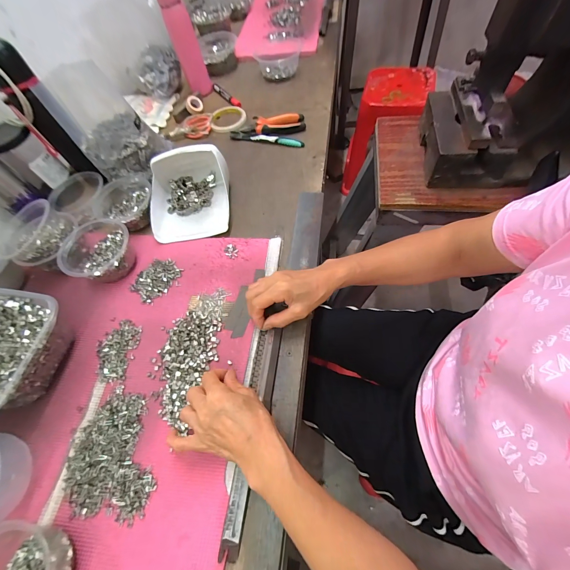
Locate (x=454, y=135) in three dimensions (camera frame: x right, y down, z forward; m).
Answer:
(0.326, -0.287, 0.526)

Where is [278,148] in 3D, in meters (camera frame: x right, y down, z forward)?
(-0.014, -0.310, 0.624)

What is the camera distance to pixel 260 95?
0.713 metres

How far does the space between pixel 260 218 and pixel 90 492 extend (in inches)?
18.45

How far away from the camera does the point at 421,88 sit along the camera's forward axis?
1.105 m

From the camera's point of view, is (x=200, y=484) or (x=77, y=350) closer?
(x=200, y=484)

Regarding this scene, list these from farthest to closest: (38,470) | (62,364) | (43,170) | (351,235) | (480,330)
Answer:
(351,235)
(43,170)
(62,364)
(38,470)
(480,330)

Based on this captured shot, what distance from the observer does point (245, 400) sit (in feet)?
1.015

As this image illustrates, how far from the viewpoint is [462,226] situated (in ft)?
1.261

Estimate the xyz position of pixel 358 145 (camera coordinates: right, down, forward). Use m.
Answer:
(0.345, -0.651, 1.277)

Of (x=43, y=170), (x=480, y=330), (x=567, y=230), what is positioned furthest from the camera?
(x=43, y=170)

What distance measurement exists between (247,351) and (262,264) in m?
0.151

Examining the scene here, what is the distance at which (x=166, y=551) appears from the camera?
306 millimetres

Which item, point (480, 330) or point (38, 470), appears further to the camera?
point (38, 470)

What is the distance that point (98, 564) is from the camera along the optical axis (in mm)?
304

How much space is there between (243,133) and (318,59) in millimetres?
380

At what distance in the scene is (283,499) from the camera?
263mm

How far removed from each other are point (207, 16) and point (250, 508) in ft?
4.169

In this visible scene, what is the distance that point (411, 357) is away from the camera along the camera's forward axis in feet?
1.761

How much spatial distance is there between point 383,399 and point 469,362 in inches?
10.35

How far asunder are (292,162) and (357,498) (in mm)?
1008

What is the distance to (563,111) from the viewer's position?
447mm

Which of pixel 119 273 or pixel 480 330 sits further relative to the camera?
pixel 119 273
